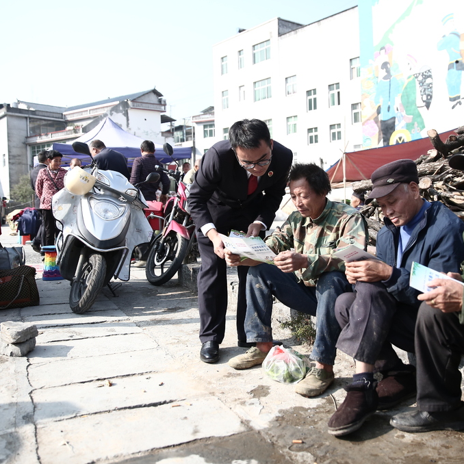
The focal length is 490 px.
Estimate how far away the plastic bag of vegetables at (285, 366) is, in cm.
293.0
